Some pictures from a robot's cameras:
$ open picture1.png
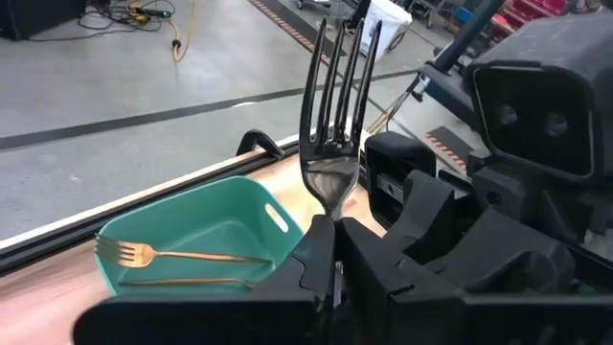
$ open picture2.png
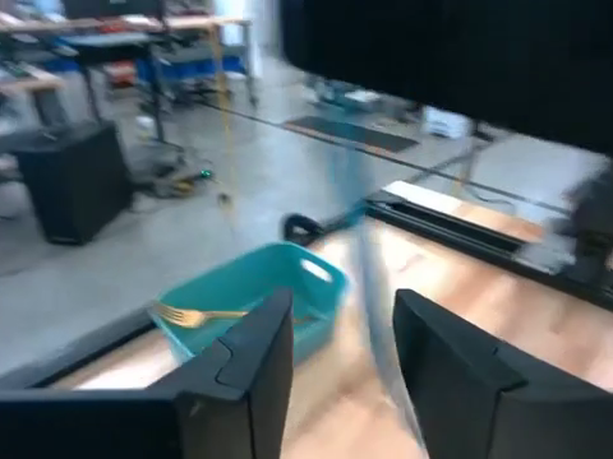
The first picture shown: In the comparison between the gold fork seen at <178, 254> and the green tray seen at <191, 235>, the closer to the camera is the gold fork.
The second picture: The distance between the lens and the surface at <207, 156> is 386 cm.
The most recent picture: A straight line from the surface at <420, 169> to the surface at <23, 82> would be 285 cm long.
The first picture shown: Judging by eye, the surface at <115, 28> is 234 cm from the camera.
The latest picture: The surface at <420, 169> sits 344 cm from the camera.
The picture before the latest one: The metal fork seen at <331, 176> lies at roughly 11 cm from the camera.
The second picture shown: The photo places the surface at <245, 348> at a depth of 7 cm.
